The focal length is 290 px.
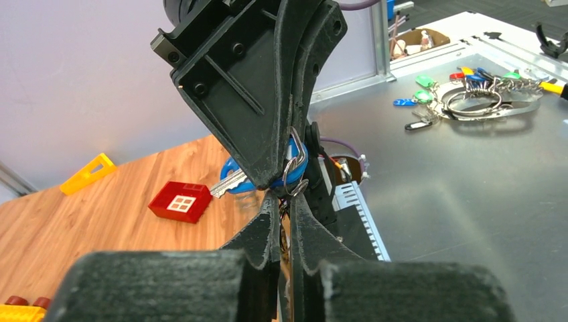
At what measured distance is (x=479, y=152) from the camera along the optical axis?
1.476ft

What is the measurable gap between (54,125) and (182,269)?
88.2 centimetres

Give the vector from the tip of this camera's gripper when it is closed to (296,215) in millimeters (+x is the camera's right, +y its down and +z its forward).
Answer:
(4, 2, -41)

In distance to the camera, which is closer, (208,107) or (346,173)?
(208,107)

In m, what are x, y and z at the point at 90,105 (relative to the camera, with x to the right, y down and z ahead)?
(-0.476, -0.138, 0.685)

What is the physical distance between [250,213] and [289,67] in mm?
376

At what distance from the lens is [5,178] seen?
756mm

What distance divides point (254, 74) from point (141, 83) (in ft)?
2.057

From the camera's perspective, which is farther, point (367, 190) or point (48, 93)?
point (48, 93)

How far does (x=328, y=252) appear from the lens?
0.075 m

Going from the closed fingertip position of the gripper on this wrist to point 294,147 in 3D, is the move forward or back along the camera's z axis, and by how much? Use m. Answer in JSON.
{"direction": "back", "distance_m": 0.019}

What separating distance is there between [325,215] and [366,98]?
1.090 ft

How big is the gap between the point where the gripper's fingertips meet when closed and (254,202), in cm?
36.4

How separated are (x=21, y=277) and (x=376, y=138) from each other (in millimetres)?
700

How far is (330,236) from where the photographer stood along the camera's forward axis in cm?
9.0

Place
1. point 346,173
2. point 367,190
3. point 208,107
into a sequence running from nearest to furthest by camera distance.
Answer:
point 208,107 → point 367,190 → point 346,173

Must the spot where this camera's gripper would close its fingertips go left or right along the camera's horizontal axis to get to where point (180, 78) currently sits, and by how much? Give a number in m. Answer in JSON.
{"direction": "left", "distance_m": 0.055}

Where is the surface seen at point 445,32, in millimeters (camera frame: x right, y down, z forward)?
(1289, -1079, 2363)

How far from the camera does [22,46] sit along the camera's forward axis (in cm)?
59.0

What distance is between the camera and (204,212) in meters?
0.520

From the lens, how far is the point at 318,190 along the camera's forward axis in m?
0.468

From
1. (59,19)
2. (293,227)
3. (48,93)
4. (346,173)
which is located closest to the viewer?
(293,227)

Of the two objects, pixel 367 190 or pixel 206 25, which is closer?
pixel 206 25

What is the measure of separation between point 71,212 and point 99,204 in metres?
0.070

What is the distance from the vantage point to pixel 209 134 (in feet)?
2.551

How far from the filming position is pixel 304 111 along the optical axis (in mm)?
149

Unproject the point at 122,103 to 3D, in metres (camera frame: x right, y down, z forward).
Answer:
(-0.403, -0.145, 0.693)
